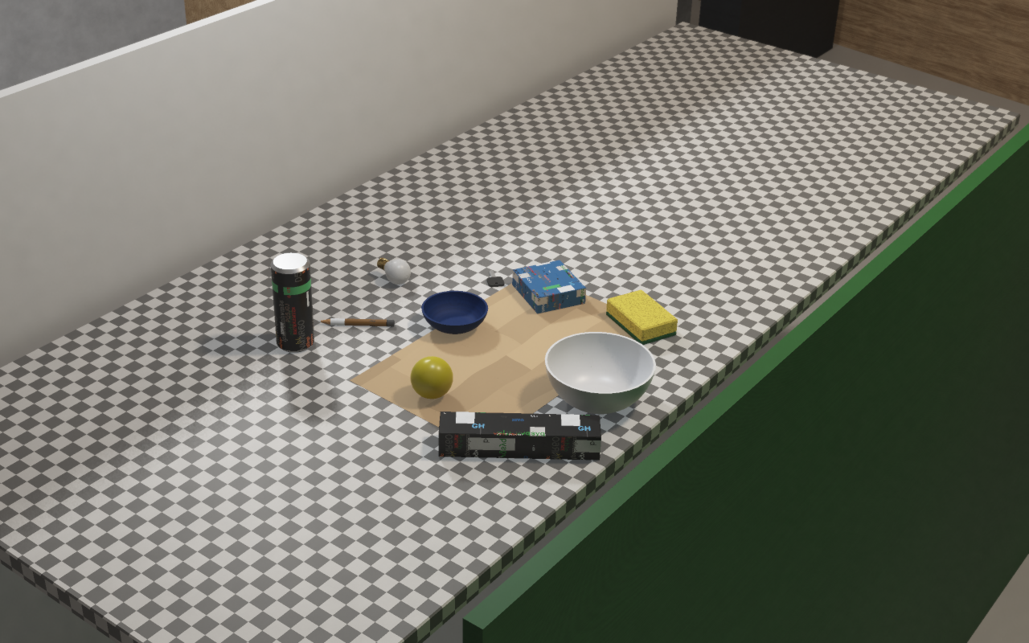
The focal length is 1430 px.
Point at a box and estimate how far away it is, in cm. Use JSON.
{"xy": [548, 286], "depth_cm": 210.5}
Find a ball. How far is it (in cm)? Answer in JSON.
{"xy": [432, 377], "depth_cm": 186.7}
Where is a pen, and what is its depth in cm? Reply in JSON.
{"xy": [358, 322], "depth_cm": 204.7}
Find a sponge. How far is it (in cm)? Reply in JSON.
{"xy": [641, 317], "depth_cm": 204.0}
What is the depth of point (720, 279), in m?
2.19
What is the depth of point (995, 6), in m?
5.09
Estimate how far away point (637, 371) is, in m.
1.92
